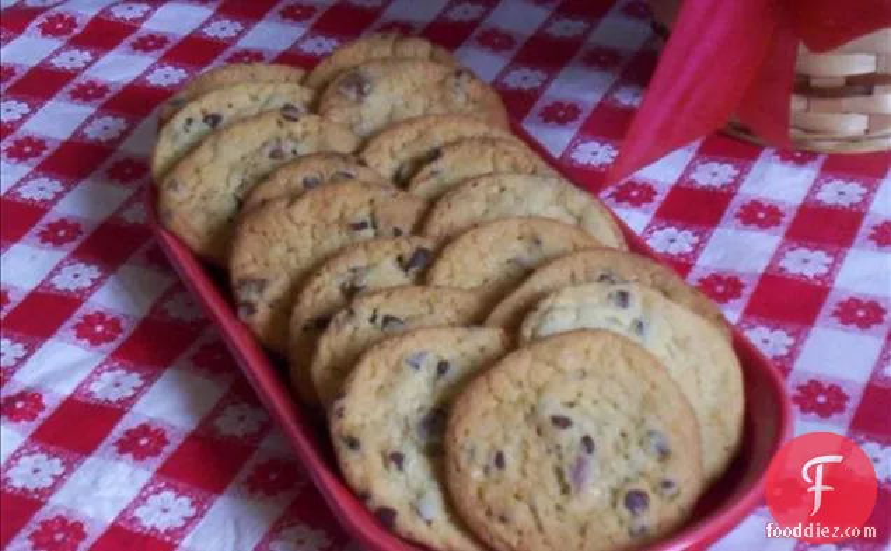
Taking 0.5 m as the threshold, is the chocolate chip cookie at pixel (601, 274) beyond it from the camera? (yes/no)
Yes
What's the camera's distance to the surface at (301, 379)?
About 0.659 m
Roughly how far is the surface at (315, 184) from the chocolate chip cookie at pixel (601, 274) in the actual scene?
About 0.123 m
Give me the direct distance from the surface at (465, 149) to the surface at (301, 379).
About 0.116 m
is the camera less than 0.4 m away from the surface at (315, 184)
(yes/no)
No
